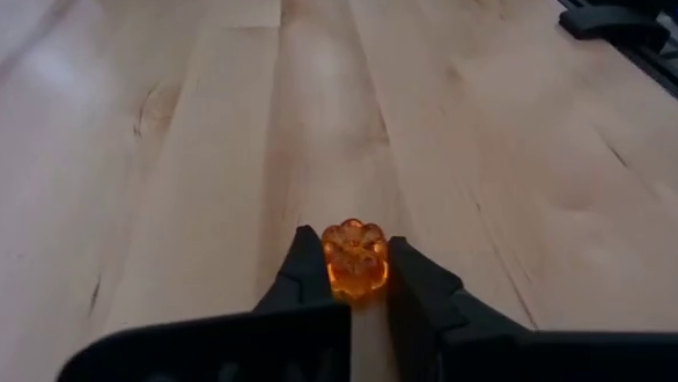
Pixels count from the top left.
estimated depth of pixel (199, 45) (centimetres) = 21.0
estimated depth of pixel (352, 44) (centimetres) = 21.2
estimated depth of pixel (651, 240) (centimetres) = 12.0
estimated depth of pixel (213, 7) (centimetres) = 24.6
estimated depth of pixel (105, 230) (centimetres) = 12.4
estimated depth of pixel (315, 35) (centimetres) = 22.0
